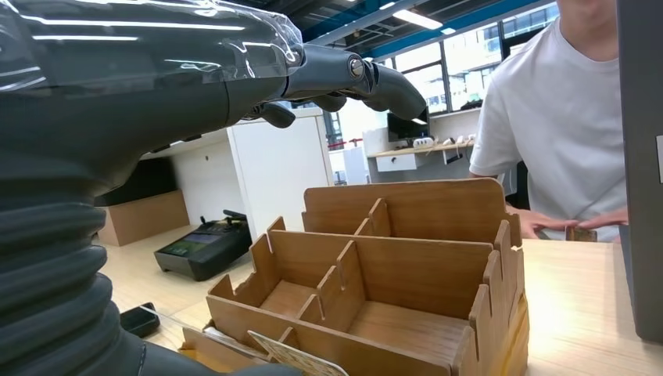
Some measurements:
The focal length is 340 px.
- I want to know how far the organizer located at (407, 274) is from the camera.
- around 224 mm
